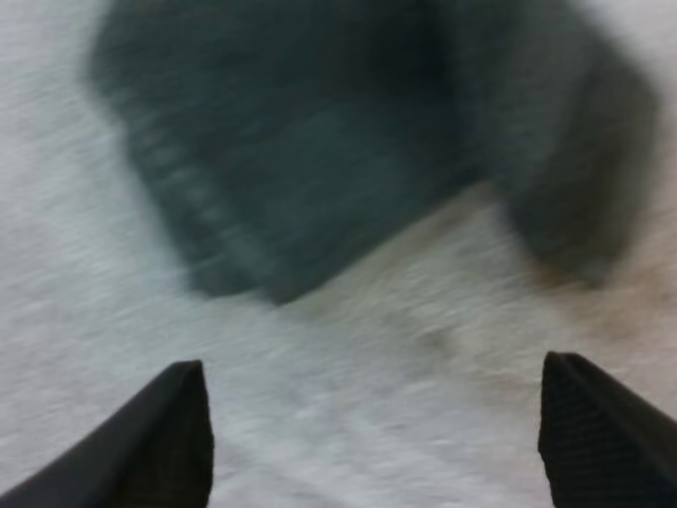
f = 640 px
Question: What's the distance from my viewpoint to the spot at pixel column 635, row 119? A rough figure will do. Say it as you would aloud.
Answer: Twenty-five centimetres

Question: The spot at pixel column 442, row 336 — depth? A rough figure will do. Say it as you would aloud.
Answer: Twenty-five centimetres

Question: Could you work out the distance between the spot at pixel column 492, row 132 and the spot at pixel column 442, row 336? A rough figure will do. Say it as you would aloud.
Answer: Eight centimetres

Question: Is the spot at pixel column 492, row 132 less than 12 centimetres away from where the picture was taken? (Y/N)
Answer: N

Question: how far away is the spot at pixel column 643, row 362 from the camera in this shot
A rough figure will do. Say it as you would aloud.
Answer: Twenty-four centimetres

